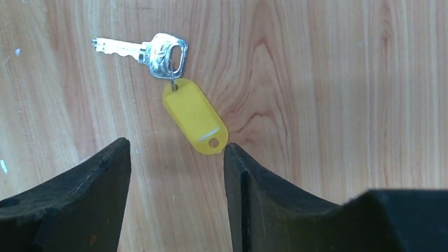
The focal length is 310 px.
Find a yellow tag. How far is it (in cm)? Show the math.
Location: (188, 106)
Edges: (180, 128), (211, 106)
Apparent size = √((211 - 180)² + (128 - 106)²) = 38 px
Real size ≈ 2.2 cm
Depth = focal length · real size / apparent size = 310 · 2.2 / 38 = 17.9 cm
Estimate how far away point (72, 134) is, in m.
0.184
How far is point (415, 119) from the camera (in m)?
0.176
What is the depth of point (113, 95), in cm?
17.9
